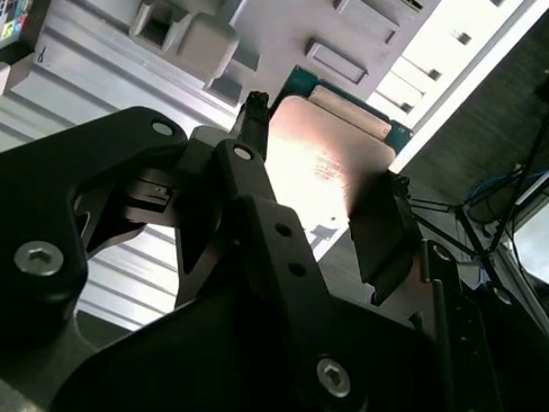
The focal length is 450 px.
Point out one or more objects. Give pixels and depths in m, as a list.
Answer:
- cpu (323, 158): 0.143 m

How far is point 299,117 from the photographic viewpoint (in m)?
0.135

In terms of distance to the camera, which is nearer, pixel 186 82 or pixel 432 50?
pixel 432 50

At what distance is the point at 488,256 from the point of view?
3.855 ft

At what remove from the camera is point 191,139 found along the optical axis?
0.115 metres

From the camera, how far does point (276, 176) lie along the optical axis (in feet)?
0.480

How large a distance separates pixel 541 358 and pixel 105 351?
8.7 centimetres

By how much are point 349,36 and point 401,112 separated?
3.72 inches

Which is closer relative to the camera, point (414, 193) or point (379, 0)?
point (379, 0)

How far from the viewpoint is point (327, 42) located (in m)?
0.387

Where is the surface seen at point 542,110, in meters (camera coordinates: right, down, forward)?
(0.808, -0.286, 1.303)

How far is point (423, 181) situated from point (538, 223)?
372mm

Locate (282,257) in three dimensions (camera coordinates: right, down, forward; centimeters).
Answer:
(0.2, 0.9, 7.9)

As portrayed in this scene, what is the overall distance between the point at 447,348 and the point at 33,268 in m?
0.069

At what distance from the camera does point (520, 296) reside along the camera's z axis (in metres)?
1.194

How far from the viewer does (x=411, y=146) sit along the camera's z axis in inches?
17.81

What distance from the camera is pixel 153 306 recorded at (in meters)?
0.600

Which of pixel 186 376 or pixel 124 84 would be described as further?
pixel 124 84
